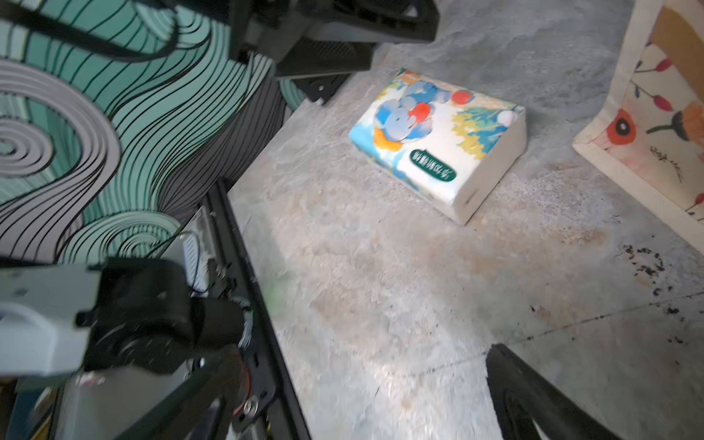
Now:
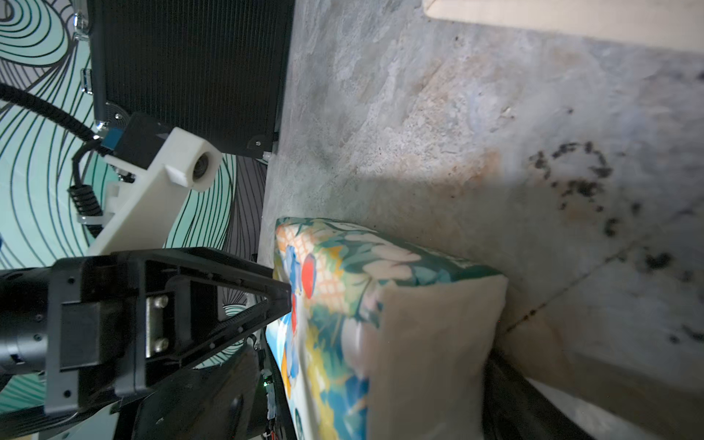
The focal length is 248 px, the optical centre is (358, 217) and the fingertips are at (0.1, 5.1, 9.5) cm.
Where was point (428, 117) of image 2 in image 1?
[556, 189]
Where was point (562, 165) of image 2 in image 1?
[641, 257]
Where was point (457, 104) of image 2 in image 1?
[584, 195]
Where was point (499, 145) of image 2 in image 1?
[606, 231]
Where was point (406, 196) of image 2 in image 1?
[519, 224]
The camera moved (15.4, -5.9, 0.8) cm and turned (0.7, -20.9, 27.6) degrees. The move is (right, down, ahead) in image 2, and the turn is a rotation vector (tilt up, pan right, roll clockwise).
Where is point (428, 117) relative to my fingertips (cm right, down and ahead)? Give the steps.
Match in image 1: (556, 189)
Lens distortion: small
Without the rotation = (556, 189) rotated by (-0.7, 20.9, -27.6) degrees = (708, 20)
Parallax in x = 708 − 428 = 280 px
Pixels from centre = 708 − 358 = 350 px
Depth = (focal length × move right − pixels from centre × move ahead) / parallax = (248 × 15.4 − 350 × 0.8) / 280 = (3819.2 − 280) / 280 = 3539.2 / 280 = 12.6 cm
Right of the camera ≈ 3.6 cm
Down from the camera ≈ -4.7 cm
Offset = (right, down, depth) − fingertips = (3.6, -4.7, 12.6) − (0.1, 5.1, 9.5) = (3.5, -9.8, 3.1) cm
Would closing now pinch that exact spot? no
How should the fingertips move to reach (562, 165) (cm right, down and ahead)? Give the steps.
Match in image 1: (641, 257)
Lens distortion: small
Without the rotation = (641, 257) rotated by (-0.7, 20.9, -27.6) degrees = (991, 7)
Parallax in x = 991 − 562 = 429 px
Pixels from centre = 991 − 358 = 633 px
Depth = (focal length × move right − pixels from centre × move ahead) / parallax = (248 × 15.4 − 633 × 0.8) / 429 = (3819.2 − 506.4) / 429 = 3312.8 / 429 = 7.7 cm
Right of the camera = (x − centre x) × depth / focal length = (562 − 358) × 7.7 / 248 = 6.3 cm
Down from the camera = (y − centre y) × depth / focal length = (165 − 217) × 7.7 / 248 = -1.6 cm
Offset = (right, down, depth) − fingertips = (6.3, -1.6, 7.7) − (0.1, 5.1, 9.5) = (6.2, -6.7, -1.8) cm
Would closing now pinch that exact spot? no
